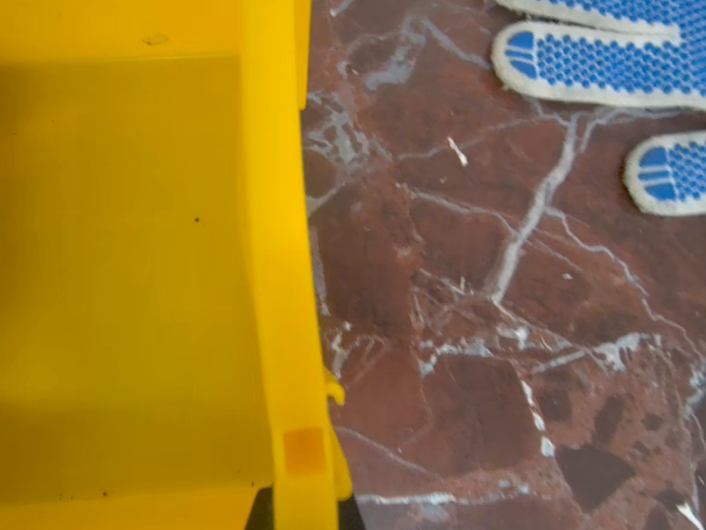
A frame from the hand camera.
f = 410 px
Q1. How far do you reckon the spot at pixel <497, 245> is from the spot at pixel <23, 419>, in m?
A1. Best guess: 0.183 meters.

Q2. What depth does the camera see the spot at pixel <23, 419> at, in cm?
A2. Approximately 12.5 centimeters.

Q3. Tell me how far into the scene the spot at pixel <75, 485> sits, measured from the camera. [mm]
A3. Roughly 126 millimeters.

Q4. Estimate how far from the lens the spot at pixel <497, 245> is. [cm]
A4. Maybe 17.0 centimeters.

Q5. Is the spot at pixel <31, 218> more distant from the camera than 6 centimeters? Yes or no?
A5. yes

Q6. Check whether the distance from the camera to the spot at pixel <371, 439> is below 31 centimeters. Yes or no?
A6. yes

